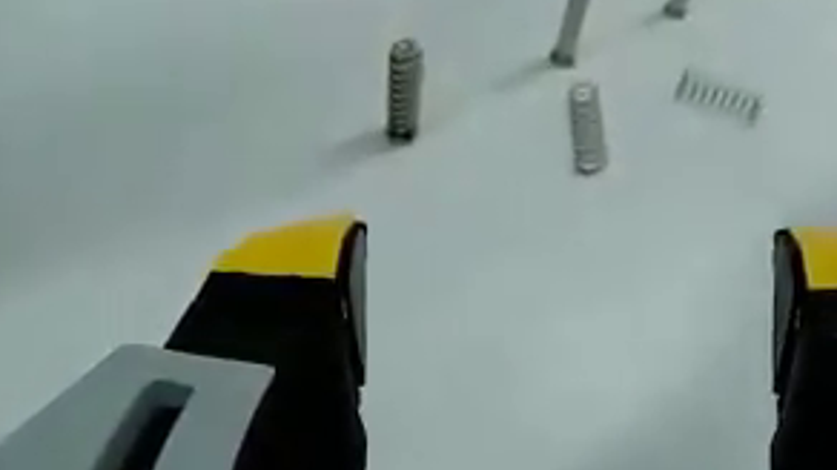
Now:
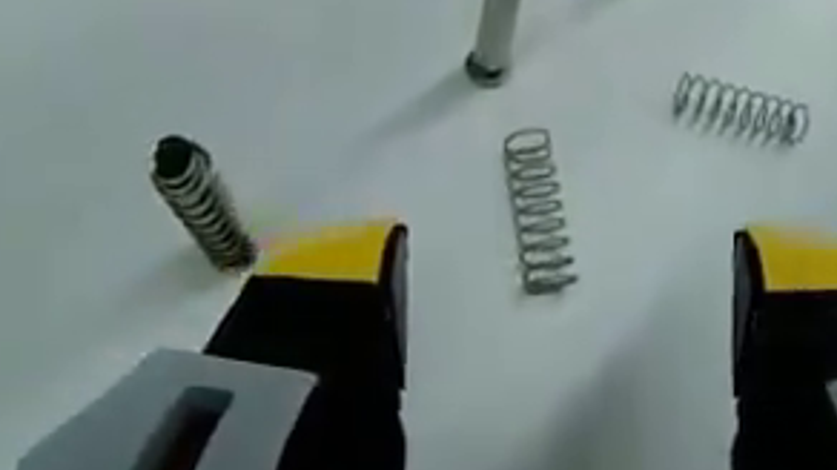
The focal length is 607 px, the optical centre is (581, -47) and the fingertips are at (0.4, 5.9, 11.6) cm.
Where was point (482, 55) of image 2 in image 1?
[561, 50]
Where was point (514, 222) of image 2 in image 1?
[572, 147]
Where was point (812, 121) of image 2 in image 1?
[766, 109]
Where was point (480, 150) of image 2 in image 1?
[555, 102]
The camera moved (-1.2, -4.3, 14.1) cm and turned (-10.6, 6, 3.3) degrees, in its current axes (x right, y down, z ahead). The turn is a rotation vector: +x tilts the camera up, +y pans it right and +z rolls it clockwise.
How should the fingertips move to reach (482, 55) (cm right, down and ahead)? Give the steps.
In image 1: (561, 50)
Lens distortion: small
With the camera's turn undone = (561, 50) rotated by (10.6, -6, -3.3) degrees = (500, -60)
Disparity in y = -60 - 55 = -115 px
Pixels from centre = -60 - (-47) = -13 px
Depth = (focal length × move down - pixels from centre × move ahead) / disparity = (607 × (-4.3) - (-13) × 14.1) / (-115) = (-2610.1 - (-183.3)) / (-115) = -2426.8 / (-115) = 21.1 cm
Right of the camera = (x - centre x) × depth / focal length = (482 - 581) × 21.1 / 607 = -3.4 cm
Down from the camera = (y - centre y) × depth / focal length = (55 - (-47)) × 21.1 / 607 = 3.5 cm
Offset = (right, down, depth) - fingertips = (-3.4, 3.5, 21.1) - (0.4, 5.9, 11.6) = (-3.8, -2.4, 9.5) cm
Between the fingers? no
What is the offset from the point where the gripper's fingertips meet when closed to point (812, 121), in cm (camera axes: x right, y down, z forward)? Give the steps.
In image 1: (766, 109)
Lens distortion: large, but it has little effect on this depth
With the camera's turn undone = (766, 109) rotated by (10.6, -6, -3.3) degrees = (699, -17)
Disparity in y = -17 - 121 = -138 px
Pixels from centre = -17 - (-47) = 30 px
Depth = (focal length × move down - pixels from centre × move ahead) / disparity = (607 × (-4.3) - 30 × 14.1) / (-138) = (-2610.1 - 423) / (-138) = -3033.1 / (-138) = 22.0 cm
Right of the camera ≈ 9.1 cm
Down from the camera ≈ 6.6 cm
Offset = (right, down, depth) - fingertips = (9.1, 6.6, 22.0) - (0.4, 5.9, 11.6) = (8.7, 0.7, 10.4) cm
Between the fingers? no
